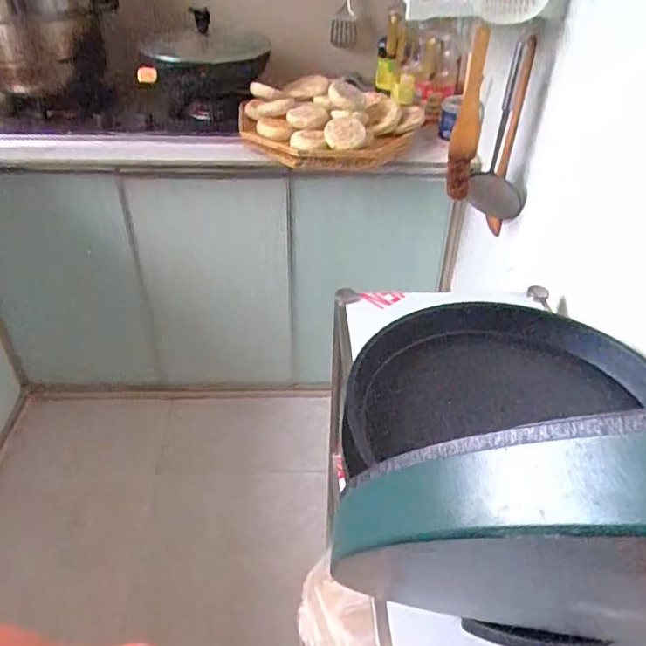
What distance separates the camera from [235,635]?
1226 mm

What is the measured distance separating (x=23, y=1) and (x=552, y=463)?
150.8cm

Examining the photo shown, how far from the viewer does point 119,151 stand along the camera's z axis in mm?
1290

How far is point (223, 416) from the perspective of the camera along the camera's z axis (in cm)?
181.7

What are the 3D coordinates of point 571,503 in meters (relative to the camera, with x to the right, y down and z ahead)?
(0.063, 0.046, 0.148)

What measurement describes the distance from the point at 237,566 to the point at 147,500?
1.249ft

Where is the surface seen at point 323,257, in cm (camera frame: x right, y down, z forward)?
(0.1, -18.0, 159.5)

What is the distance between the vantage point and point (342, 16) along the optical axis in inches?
59.80

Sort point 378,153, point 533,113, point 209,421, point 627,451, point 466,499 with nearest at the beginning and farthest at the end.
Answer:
1. point 627,451
2. point 466,499
3. point 533,113
4. point 378,153
5. point 209,421

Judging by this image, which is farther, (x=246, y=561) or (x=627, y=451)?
(x=246, y=561)

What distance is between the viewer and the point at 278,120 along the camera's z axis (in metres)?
1.283

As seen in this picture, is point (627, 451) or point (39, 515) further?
point (39, 515)

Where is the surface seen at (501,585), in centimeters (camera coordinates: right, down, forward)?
(11.6, 17.1, 38.0)

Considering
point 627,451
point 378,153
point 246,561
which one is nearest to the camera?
point 627,451

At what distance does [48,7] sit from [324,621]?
136.4cm

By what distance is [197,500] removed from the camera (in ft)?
5.150

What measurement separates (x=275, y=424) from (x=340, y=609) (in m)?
1.075

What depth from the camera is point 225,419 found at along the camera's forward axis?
1.817 meters

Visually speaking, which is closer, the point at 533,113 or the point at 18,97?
the point at 533,113

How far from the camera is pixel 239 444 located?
1807mm

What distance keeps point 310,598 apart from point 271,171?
35.13 inches

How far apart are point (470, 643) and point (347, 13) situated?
1490 mm

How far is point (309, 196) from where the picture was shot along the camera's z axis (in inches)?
54.14
